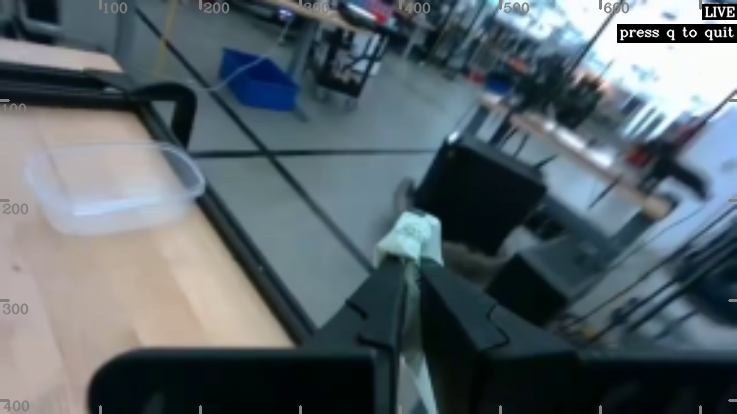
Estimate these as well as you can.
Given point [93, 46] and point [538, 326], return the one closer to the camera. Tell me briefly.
Pretty sure it's point [538, 326].
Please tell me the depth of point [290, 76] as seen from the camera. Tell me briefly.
Estimated at 2.93 m.
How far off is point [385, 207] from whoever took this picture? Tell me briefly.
Depth: 2.41 m.
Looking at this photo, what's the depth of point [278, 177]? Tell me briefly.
About 2.13 m.
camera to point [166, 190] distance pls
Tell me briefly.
Point [166, 190] sits about 0.43 m away.
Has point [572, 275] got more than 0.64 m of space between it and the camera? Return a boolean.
true
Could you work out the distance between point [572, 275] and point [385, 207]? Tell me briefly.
About 1.21 m apart.
